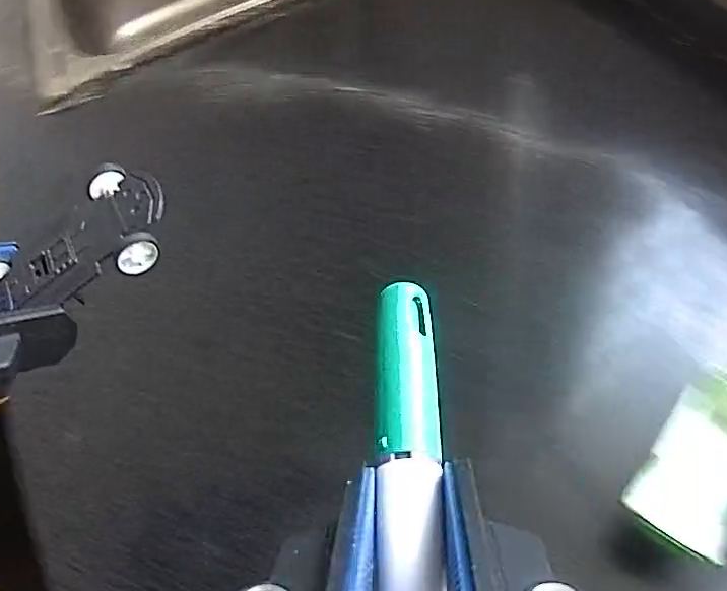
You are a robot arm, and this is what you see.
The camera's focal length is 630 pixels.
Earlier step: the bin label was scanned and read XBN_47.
how far past the green cap at 408,365 is the toy car at 92,250, depth-wise
Write numbers in words. -> Four centimetres
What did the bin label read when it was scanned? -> XBN_47
Quick one: depth of the spot at pixel 256,120? Write numbers in words. -> Thirty-eight centimetres
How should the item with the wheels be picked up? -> Gently, by its frame, avoiding the wheels
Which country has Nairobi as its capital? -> Kenya
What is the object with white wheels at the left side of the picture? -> It looks like a toy car, or the chassis of one.
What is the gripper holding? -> A marker or pen
Estimate how far from the lens the spot at pixel 574,181 is. Write numbers in words. -> Thirty-two centimetres
